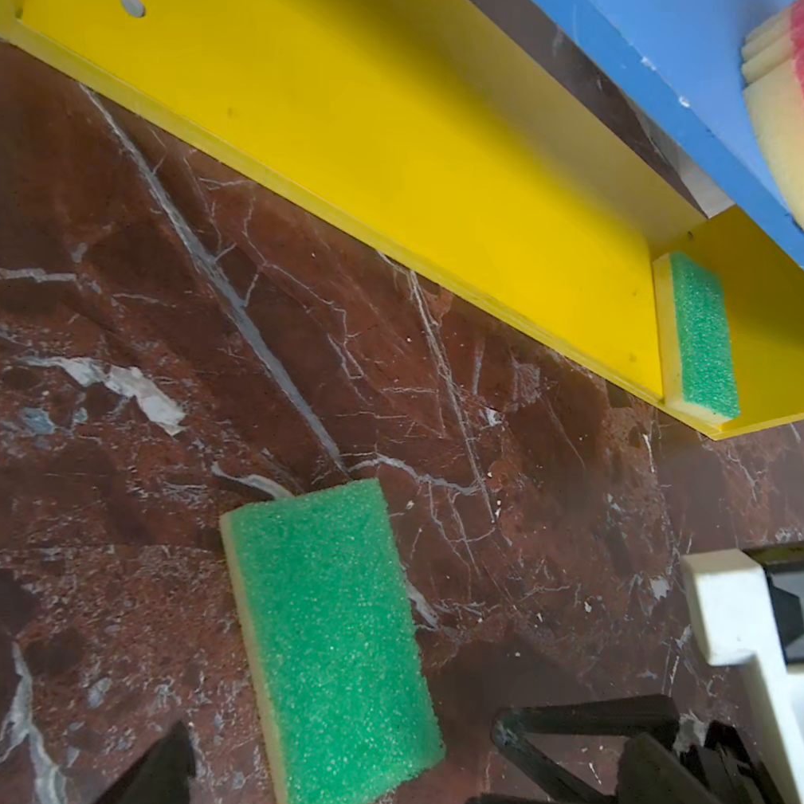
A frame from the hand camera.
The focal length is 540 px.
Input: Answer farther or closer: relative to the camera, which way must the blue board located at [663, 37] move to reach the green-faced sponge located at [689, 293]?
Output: farther
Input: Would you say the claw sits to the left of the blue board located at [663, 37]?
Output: yep
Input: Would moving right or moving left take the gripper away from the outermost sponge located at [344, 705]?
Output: right
